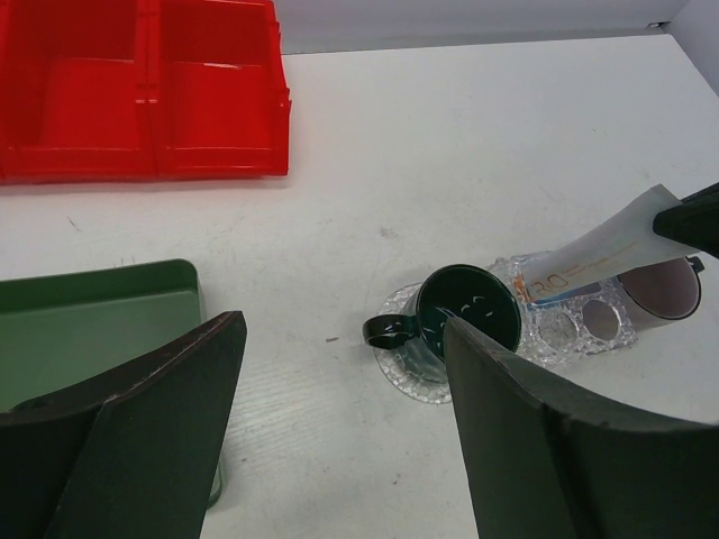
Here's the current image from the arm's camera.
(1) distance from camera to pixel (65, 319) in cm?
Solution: Roughly 36.1 centimeters.
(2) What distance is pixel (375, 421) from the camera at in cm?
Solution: Pixel (375, 421) sits about 38.4 centimeters away.
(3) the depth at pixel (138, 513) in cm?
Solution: About 8.1 centimeters from the camera.
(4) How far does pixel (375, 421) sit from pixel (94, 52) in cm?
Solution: Roughly 46.6 centimeters in a straight line.
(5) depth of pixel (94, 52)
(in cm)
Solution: It's roughly 45.4 centimeters from the lens.
